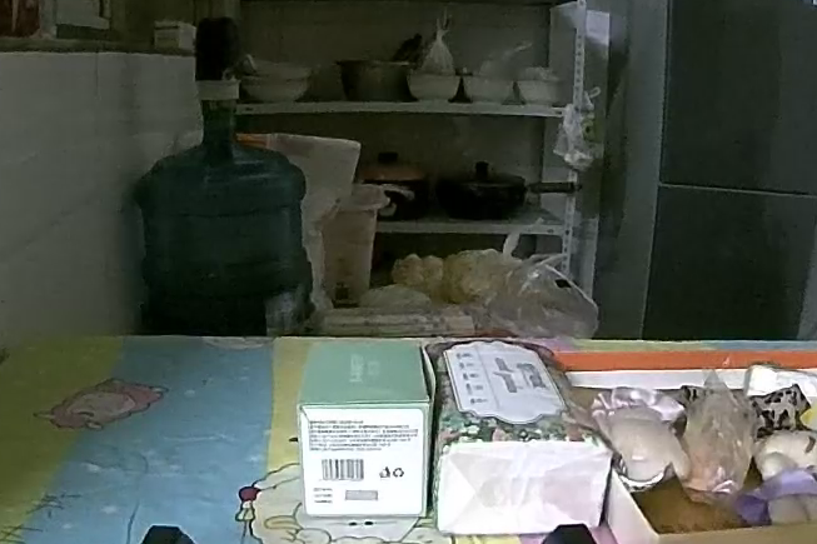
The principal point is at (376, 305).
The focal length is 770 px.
Report x, y, z in mm for the floral-patterned soft tissue pack, relative to the camera, with axes x right, y down, z forward.
(71, 60, 361)
